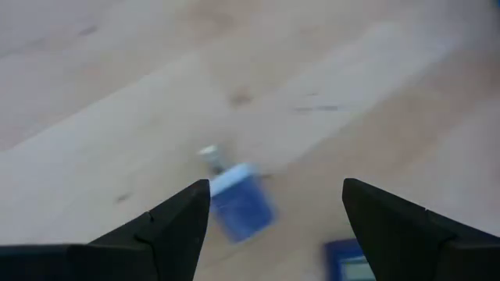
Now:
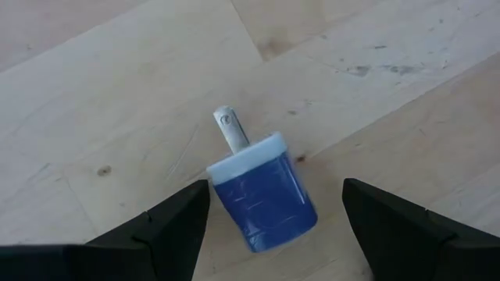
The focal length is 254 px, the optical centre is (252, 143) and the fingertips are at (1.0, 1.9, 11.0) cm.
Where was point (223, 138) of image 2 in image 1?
[208, 166]
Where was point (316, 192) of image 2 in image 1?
[281, 197]
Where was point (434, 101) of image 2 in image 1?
[354, 127]
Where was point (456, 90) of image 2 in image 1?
[367, 119]
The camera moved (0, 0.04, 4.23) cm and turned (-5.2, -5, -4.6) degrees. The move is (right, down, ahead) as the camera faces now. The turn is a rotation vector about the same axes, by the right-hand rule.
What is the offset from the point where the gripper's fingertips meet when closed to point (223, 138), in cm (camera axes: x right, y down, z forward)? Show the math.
Match in image 1: (208, 166)
Lens distortion: small
Corrected for the turn = (208, 166) rotated by (5.2, 5, 4.6) degrees = (230, 140)
Disparity in x = 230 - 223 = 7 px, too small to triangulate
Estimated depth ≈ 10.4 cm
Right of the camera = (x - centre x) · depth / focal length = (223 - 252) · 10.4 / 254 = -1.2 cm
Down from the camera = (y - centre y) · depth / focal length = (138 - 143) · 10.4 / 254 = -0.2 cm
Offset = (right, down, depth) - fingertips = (-1.2, -0.2, 10.4) - (1.0, 1.9, 11.0) = (-2.2, -2.1, -0.6) cm
Would the fingertips close on that exact spot? no
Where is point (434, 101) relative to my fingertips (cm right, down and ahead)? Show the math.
Match in image 1: (354, 127)
Lens distortion: small
Corrected for the turn = (354, 127) rotated by (5.2, 5, 4.6) degrees = (384, 112)
Disparity in x = 384 - 434 = -50 px
Pixels from centre = 384 - 252 = 132 px
Depth = (focal length · move right - pixels from centre · move ahead) / disparity = (254 · 0 - 132 · 4.23) / (-50) = (0 - 558.36) / (-50) = -558.36 / (-50) = 11.2 cm
Right of the camera ≈ 8.2 cm
Down from the camera ≈ -1.9 cm
Offset = (right, down, depth) - fingertips = (8.2, -1.9, 11.2) - (1.0, 1.9, 11.0) = (7.2, -3.8, 0.2) cm
Would the fingertips close on that exact spot? no
